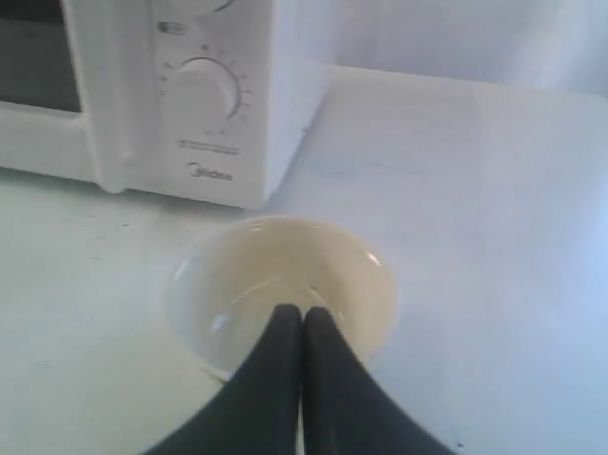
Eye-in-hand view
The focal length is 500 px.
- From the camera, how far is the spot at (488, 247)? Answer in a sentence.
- I'd say 15.4 inches.
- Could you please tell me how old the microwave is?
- Sorry, the photo can't show that.
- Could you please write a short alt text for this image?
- A dark gripper at a cream bowl near a white appliance.
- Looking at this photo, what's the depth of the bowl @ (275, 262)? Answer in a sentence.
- It's roughly 13.4 inches from the lens.
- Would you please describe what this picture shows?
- A cream-colored bowl sits on a pale surface in front of a white Midea appliance with a round knob, with the dark gripper reaching in from the bottom.
